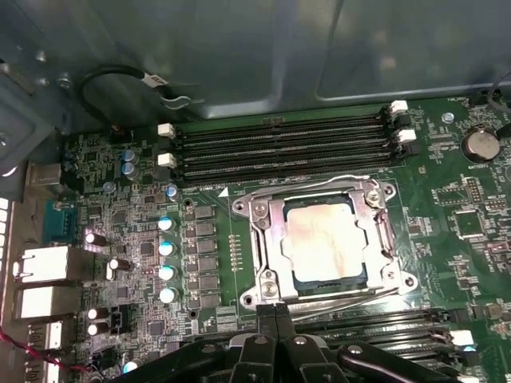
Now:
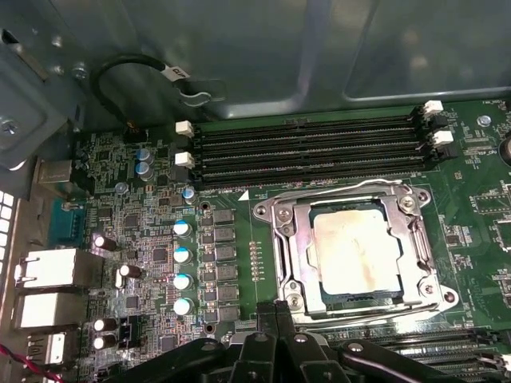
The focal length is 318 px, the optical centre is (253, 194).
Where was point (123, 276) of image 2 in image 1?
[113, 269]
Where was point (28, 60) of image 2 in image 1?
[15, 77]
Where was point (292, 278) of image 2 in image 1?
[267, 268]
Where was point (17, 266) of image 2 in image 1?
[15, 263]
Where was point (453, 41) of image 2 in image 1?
[413, 47]
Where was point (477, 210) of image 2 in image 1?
[438, 202]
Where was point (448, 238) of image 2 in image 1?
[410, 228]
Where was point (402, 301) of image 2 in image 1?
[366, 286]
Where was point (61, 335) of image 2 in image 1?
[58, 323]
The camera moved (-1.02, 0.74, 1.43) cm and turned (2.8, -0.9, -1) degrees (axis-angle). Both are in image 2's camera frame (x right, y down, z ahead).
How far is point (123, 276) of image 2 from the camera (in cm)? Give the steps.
Match in image 1: (113, 269)
Lens distortion: small
Corrected for the turn = (113, 269) rotated by (-2.8, 0.9, 1) degrees = (116, 283)
Shift in x = 116 - 123 = -7 px, too small to triangulate
Depth: about 16.9 cm
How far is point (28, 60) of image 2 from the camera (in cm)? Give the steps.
Match in image 1: (15, 77)
Lens distortion: small
Corrected for the turn = (15, 77) rotated by (-2.8, 0.9, 1) degrees = (28, 92)
Shift in y = 92 - 60 = 32 px
Pixels from centre = 92 - 194 = -102 px
Depth = (focal length * move down - pixels from centre * move ahead) / shift = (318 * 0.74 - (-102) * 1.43) / 32 = (235.32 - (-145.86)) / 32 = 381.18 / 32 = 11.9 cm
